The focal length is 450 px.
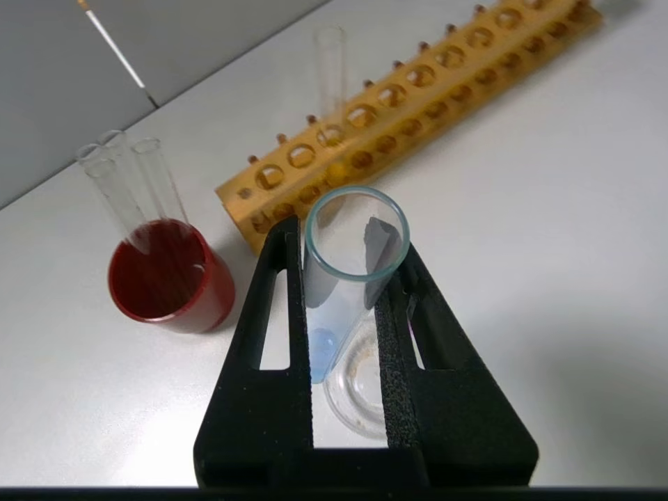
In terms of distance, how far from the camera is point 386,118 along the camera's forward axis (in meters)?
0.357

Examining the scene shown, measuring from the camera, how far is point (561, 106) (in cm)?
44.4

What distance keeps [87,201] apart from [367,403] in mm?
351

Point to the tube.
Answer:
[344, 277]

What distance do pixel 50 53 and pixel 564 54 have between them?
0.486 meters

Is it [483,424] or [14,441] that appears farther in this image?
[14,441]

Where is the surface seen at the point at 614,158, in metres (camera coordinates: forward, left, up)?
(0.422, -0.251, 0.082)

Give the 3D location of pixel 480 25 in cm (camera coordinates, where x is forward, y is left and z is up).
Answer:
(37.8, -12.0, 18.6)

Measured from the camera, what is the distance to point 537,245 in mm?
402

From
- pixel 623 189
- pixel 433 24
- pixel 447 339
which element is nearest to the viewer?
pixel 447 339

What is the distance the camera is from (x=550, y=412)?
0.358m

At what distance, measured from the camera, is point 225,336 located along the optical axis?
398 mm

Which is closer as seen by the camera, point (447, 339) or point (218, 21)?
point (447, 339)

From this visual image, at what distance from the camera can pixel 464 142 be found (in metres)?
0.440

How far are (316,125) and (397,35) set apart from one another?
0.203 meters

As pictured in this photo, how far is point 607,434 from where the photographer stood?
0.350 metres

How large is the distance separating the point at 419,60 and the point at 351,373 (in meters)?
0.262

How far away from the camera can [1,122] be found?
0.389m
